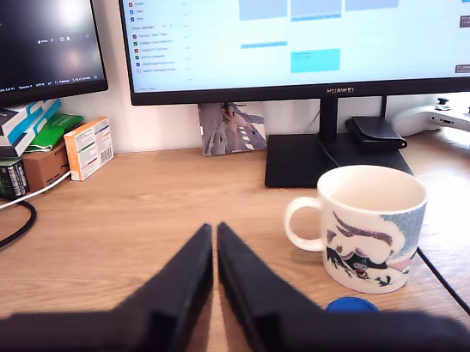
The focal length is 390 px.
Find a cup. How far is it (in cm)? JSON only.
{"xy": [367, 228], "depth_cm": 29.7}
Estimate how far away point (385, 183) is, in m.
0.352
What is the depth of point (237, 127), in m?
0.621
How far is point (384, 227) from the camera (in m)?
0.293
